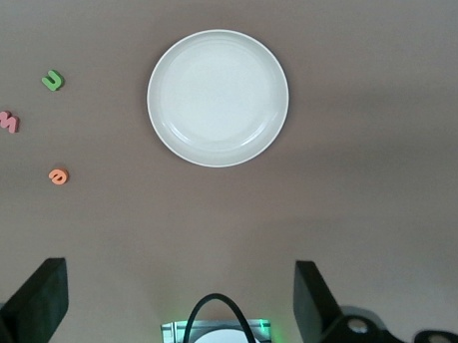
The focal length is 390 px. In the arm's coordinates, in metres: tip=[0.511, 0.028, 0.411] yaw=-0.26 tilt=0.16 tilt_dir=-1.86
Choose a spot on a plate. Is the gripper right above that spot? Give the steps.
Plate: pixel (218, 88)
Where the gripper would land: (200, 91)
Offset right in the image ~ 0.025 m
Offset up in the image ~ 0.006 m
Image right, in the arm's axes = (cos(yaw), sin(yaw)) = (cos(-0.26), sin(-0.26)) = (0.966, -0.257)
Image up, in the arm's axes = (-sin(yaw), cos(yaw)) = (0.257, 0.966)
Move = offset right * image right + offset up * image up = 0.025 * (0.966, -0.257) + 0.006 * (0.257, 0.966) = (0.026, -0.001) m
New position = tip + move = (0.511, 0.028) + (0.026, -0.001) = (0.537, 0.027) m
Distance to move = sqrt(0.026**2 + (-0.001)**2) = 0.026 m
Lined up (within 0.02 m)? 0.026 >= 0.02, so no
